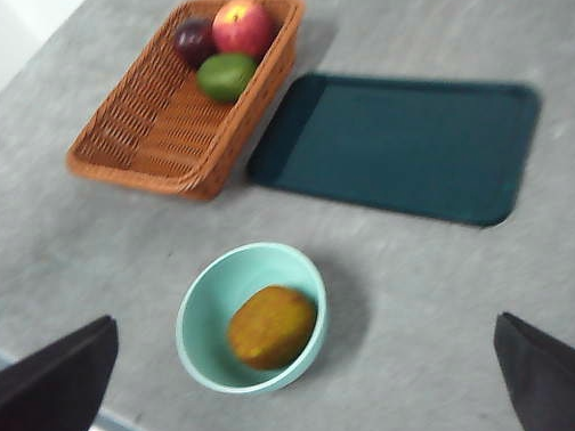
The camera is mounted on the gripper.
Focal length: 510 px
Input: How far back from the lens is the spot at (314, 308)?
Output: The spot at (314, 308) sits about 415 millimeters away.
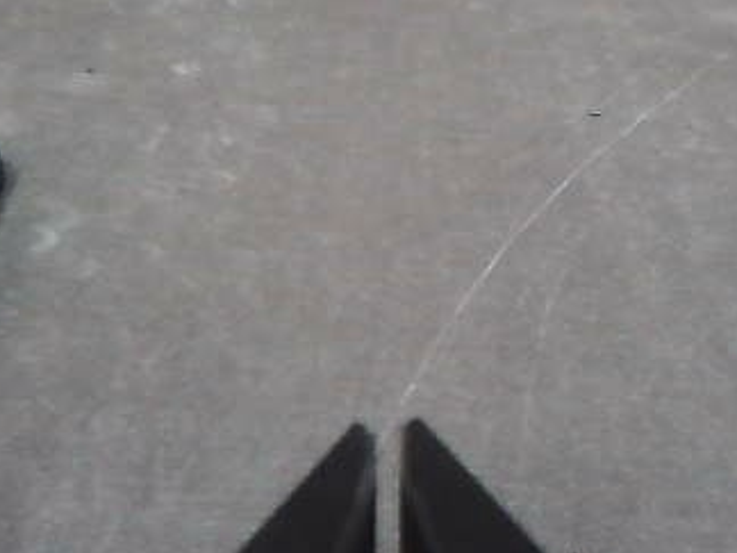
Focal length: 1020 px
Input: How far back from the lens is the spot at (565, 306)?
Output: The spot at (565, 306) sits about 346 millimeters away.
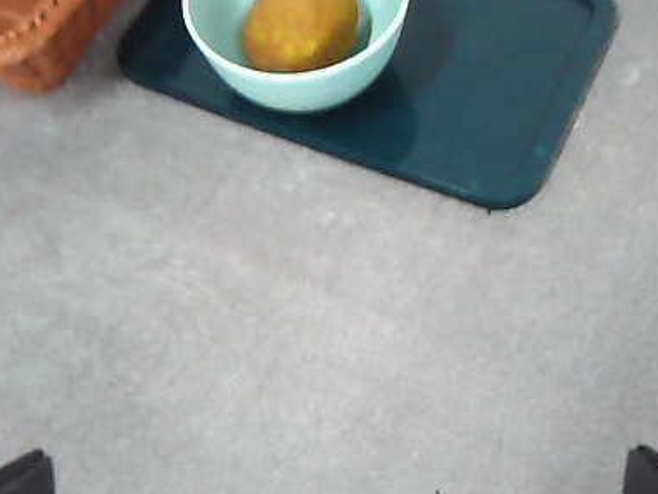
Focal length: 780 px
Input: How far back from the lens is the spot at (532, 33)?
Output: The spot at (532, 33) sits about 461 millimeters away.
